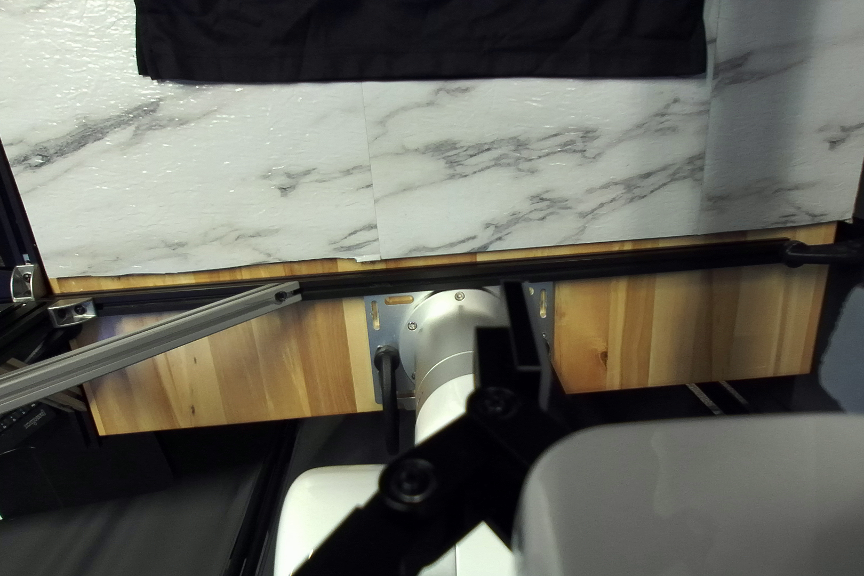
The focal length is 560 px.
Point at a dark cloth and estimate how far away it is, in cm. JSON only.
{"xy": [208, 40], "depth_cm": 45.6}
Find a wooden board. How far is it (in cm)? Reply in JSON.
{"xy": [710, 325], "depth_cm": 58.5}
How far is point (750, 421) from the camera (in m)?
0.080
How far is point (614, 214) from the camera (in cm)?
53.4
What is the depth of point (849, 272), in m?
0.572
